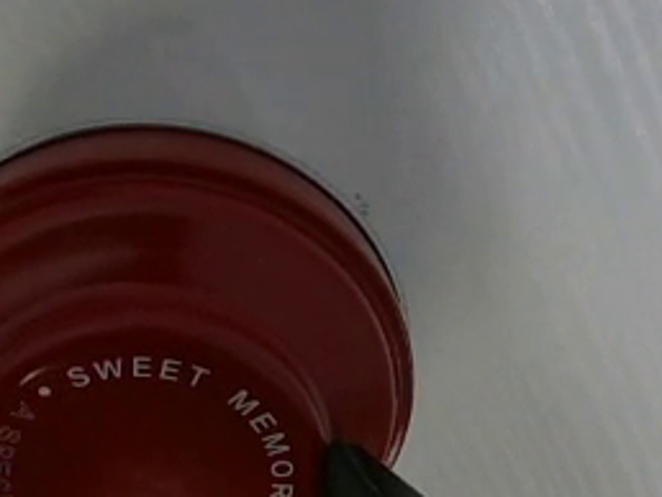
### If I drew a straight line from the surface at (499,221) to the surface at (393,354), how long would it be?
4.9 centimeters

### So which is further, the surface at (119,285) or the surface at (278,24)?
The surface at (278,24)

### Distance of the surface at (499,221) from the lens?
19.0 centimeters

